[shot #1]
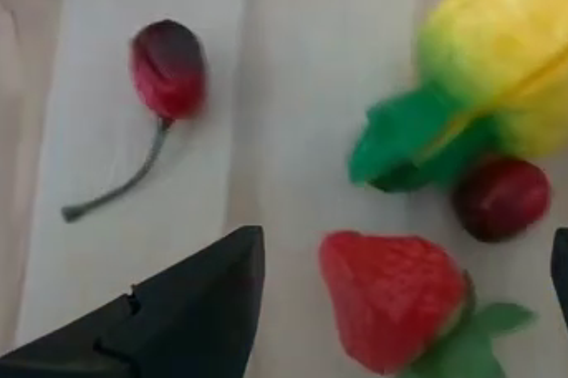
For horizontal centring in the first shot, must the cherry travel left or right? left
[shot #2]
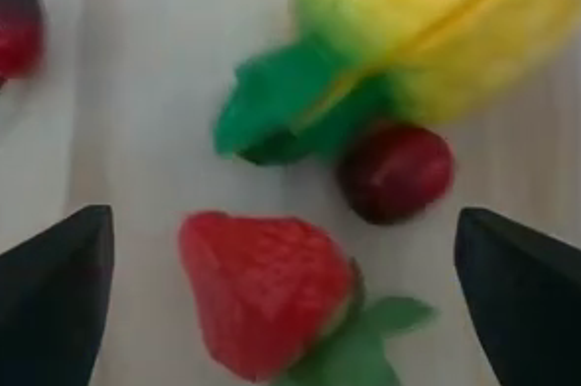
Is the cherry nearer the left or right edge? right
